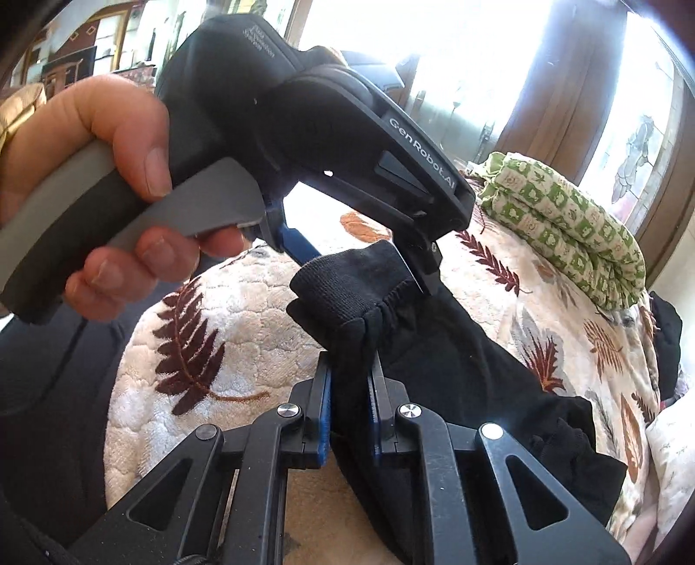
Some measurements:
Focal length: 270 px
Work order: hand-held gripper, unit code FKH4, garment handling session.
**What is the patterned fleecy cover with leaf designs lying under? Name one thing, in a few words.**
The folded green and white bedding

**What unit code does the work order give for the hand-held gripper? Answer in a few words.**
FKH4

**Are the camera and the spot at (539, 392) more than 12 inches apart? Return a boolean.**
false

**How far does the black pants seen at (456, 361) sit from the spot at (381, 458)?**
5.0 inches

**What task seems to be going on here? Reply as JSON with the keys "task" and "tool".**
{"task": "handling or folding a garment", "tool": "hand-held grippers"}

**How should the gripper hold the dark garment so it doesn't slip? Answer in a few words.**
Pinch the thick ribbed band firmly

**The black pants seen at (456, 361) vs the spot at (306, 462): is the first one nearer the camera? Return a boolean.**
false

**The spot at (381, 458) — depth?**
2.6 inches

